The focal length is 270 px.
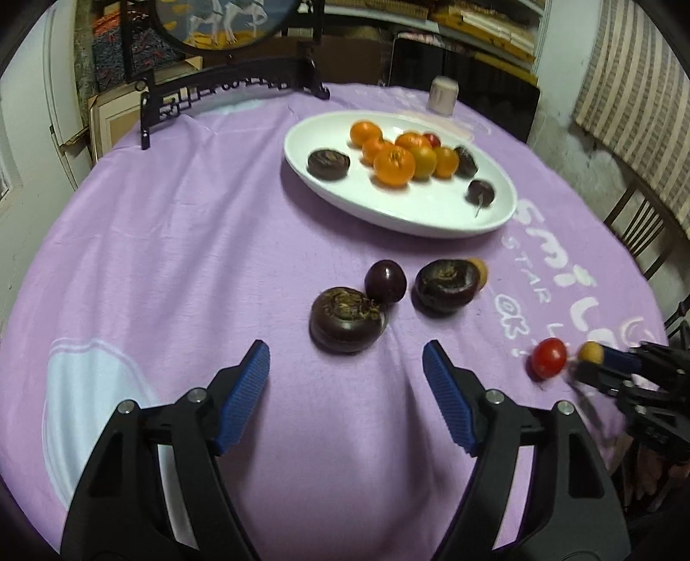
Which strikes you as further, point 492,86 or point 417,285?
point 492,86

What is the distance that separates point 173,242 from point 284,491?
19.4 cm

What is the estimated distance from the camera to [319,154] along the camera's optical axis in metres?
0.235

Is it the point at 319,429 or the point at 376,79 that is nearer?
the point at 319,429

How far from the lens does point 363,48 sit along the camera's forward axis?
0.873m

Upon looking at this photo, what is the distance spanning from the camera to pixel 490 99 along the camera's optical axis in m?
1.053

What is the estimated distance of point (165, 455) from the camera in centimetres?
9.0

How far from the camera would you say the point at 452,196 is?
258 millimetres

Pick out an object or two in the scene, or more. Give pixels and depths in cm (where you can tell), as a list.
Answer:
- dark purple cherry [385,282]: 15.3 cm
- dark brown flattened water chestnut [347,320]

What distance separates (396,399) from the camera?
132mm

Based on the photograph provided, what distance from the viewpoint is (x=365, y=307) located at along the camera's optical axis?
144 mm

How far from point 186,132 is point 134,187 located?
0.162 meters

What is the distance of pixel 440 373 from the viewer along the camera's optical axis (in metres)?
0.095

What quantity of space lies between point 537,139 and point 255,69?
1679mm

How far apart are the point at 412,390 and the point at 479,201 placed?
0.678 feet

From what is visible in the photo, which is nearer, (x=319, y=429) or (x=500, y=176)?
(x=319, y=429)

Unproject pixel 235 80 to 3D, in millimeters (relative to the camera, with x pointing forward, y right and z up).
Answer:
(391, -217, 384)

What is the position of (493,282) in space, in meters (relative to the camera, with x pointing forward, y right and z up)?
(0.196, 0.123, -0.007)
